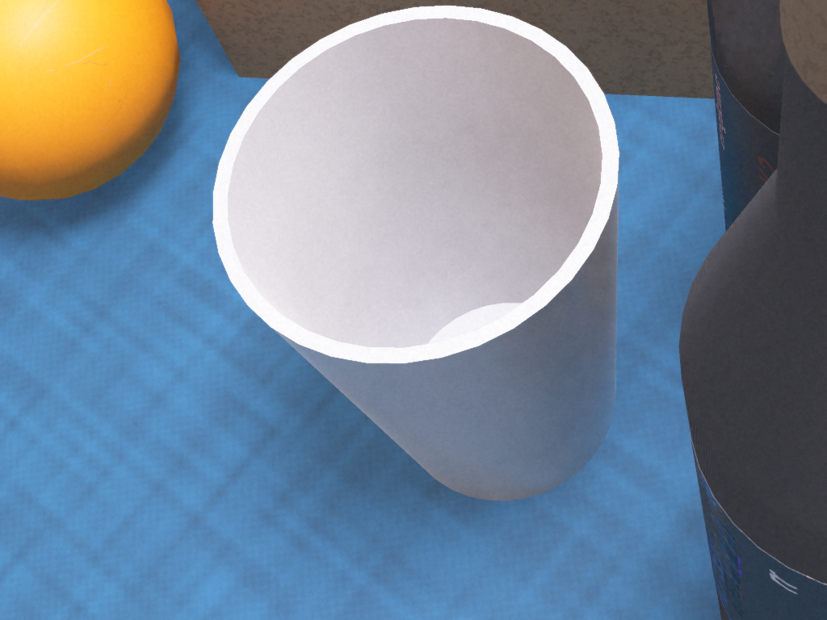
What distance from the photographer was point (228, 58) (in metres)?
0.428

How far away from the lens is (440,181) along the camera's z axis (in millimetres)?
336

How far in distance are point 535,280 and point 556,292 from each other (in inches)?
4.14

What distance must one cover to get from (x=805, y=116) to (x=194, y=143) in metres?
0.300

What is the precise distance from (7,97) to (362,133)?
0.354 ft

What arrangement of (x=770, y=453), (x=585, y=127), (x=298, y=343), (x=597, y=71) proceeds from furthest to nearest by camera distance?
(x=597, y=71) > (x=585, y=127) > (x=298, y=343) > (x=770, y=453)

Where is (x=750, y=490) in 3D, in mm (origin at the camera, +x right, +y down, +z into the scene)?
(46, 25, 204)

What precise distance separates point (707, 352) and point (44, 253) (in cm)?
26.5

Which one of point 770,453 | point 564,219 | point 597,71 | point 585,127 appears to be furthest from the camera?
point 597,71

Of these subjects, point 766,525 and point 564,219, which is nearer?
point 766,525

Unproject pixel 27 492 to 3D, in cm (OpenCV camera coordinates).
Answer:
(-10.1, 4.8, 38.9)

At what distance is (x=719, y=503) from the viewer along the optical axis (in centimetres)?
22.7

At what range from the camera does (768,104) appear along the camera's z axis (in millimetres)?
255

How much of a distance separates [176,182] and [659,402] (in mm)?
154

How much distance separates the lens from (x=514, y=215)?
0.344 meters

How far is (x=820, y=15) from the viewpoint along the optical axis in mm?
130

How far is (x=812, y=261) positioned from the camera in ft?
0.552

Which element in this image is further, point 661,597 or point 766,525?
point 661,597

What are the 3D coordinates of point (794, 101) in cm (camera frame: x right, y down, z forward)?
(3.9, -2.1, 15.0)

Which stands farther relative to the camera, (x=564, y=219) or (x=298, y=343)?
(x=564, y=219)

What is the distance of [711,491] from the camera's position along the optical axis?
228 millimetres

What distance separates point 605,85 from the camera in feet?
1.315

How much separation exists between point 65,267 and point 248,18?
0.286 feet
